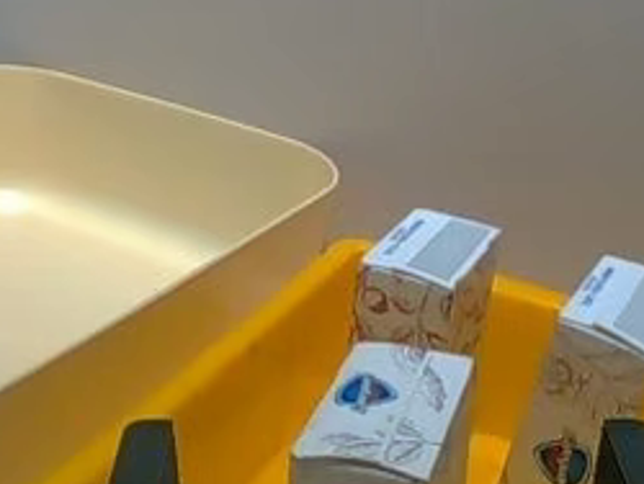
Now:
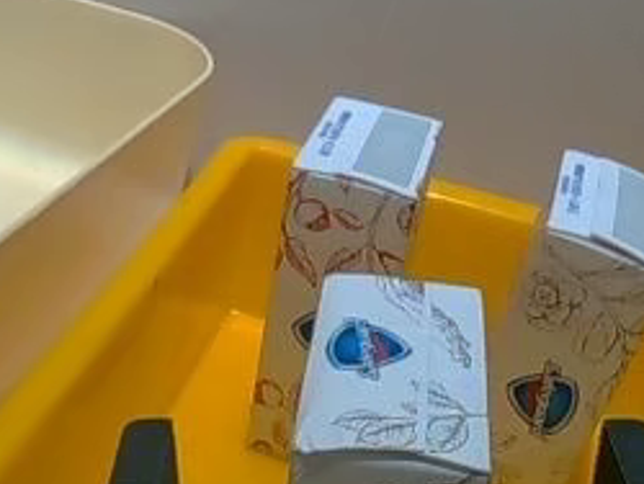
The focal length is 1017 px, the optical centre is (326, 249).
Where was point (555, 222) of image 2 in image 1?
[566, 312]
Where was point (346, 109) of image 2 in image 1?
[421, 218]
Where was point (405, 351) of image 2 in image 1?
[392, 396]
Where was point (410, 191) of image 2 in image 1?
[450, 284]
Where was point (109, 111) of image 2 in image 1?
[258, 216]
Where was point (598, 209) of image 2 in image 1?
[610, 304]
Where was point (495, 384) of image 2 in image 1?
[522, 447]
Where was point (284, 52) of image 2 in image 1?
[402, 169]
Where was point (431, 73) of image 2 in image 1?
[524, 188]
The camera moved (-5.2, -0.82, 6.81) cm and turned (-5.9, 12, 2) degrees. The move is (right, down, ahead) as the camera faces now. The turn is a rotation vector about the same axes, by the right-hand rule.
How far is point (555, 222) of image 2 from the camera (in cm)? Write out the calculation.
Same point in image 1: (566, 312)
Lens distortion: small
With the camera's turn undone = (566, 312) rotated by (5.9, -12, -2) degrees = (349, 202)
Disparity in x = 349 − 555 = -206 px
Pixels from centre = 349 − 326 = 23 px
Depth = (focal length × move right − pixels from centre × move ahead) ÷ disparity = (1017 × (-5.2) − 23 × 6.81) ÷ (-206) = (-5288.4 − 156.63) ÷ (-206) = -5445.03 ÷ (-206) = 26.4 cm
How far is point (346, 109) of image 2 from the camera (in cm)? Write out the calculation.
Same point in image 1: (421, 218)
Lens distortion: small
With the camera's turn undone = (421, 218) rotated by (5.9, -12, -2) degrees = (204, 112)
Disparity in x = 204 − 346 = -142 px
Pixels from centre = 204 − 326 = -122 px
Depth = (focal length × move right − pixels from centre × move ahead) ÷ disparity = (1017 × (-5.2) − (-122) × 6.81) ÷ (-142) = (-5288.4 − (-830.82)) ÷ (-142) = -4457.58 ÷ (-142) = 31.4 cm
